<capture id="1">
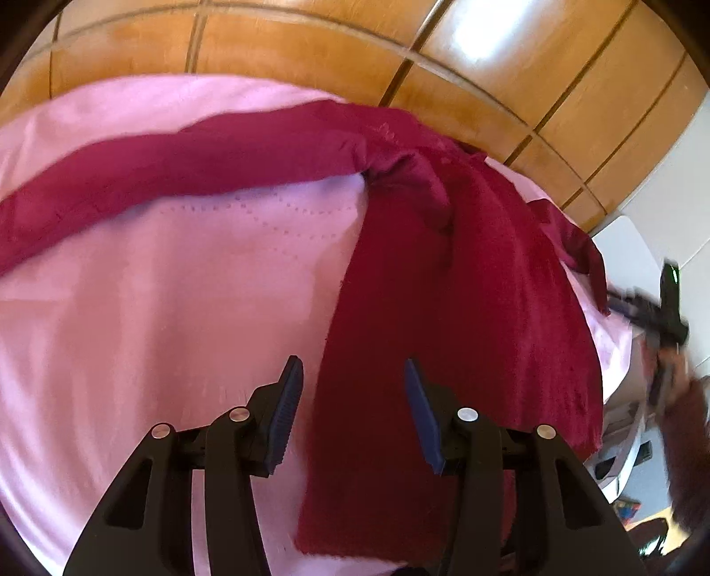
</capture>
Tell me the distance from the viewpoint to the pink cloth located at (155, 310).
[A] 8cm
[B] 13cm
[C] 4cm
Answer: B
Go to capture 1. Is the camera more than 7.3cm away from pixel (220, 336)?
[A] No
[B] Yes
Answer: B
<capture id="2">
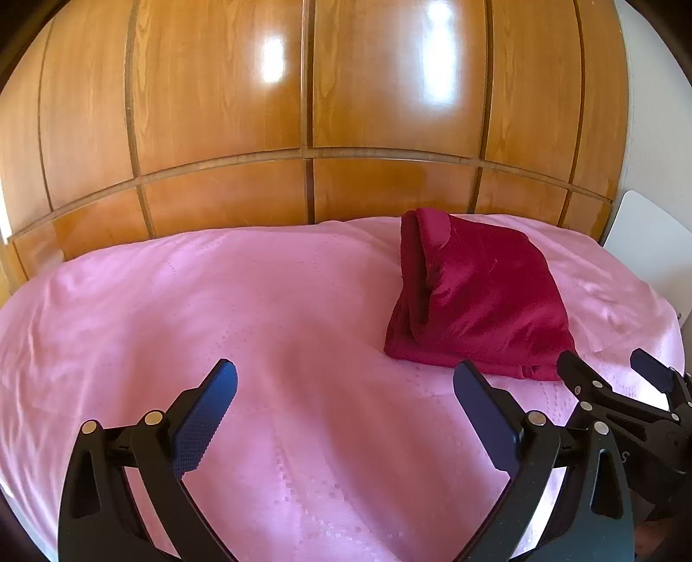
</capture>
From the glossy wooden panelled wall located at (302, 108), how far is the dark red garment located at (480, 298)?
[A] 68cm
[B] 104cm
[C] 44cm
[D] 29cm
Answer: C
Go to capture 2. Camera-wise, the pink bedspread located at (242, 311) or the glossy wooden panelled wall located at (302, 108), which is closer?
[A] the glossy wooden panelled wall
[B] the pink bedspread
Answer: B
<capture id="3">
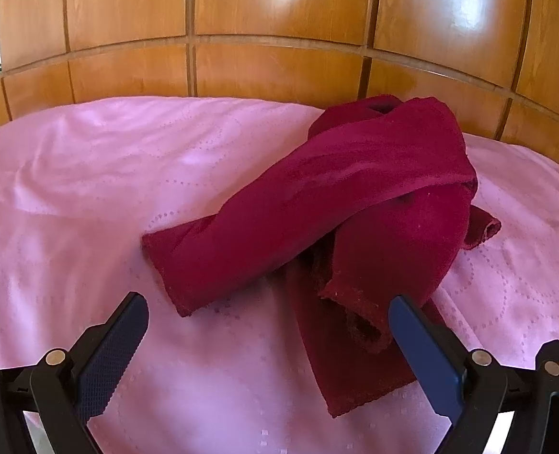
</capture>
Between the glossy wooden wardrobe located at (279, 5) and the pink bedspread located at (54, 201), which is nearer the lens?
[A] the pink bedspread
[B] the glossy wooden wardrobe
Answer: A
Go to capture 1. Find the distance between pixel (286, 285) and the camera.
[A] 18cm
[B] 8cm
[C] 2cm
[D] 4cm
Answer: A
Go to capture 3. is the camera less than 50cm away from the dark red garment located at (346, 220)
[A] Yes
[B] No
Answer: A
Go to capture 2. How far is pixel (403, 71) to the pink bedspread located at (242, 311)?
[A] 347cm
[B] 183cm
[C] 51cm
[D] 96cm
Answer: C
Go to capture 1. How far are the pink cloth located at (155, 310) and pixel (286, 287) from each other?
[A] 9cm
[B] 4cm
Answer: A
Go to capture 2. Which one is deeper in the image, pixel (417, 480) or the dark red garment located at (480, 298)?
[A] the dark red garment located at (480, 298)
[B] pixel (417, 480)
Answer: A
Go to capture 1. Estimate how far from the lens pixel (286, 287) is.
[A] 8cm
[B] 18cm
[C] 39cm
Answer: B
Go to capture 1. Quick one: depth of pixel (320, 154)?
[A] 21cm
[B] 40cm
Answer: A
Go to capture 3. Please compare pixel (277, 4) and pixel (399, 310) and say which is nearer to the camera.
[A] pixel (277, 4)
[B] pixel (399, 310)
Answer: B
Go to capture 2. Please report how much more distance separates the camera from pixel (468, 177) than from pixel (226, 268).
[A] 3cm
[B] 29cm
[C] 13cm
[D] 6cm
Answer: C
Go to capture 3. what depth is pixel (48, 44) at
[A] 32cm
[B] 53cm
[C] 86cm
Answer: B
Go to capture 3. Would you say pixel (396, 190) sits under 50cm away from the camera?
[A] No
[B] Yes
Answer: B
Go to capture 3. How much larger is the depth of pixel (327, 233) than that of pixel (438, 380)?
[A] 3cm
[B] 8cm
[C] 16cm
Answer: C
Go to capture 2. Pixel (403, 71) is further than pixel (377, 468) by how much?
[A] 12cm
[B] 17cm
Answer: B
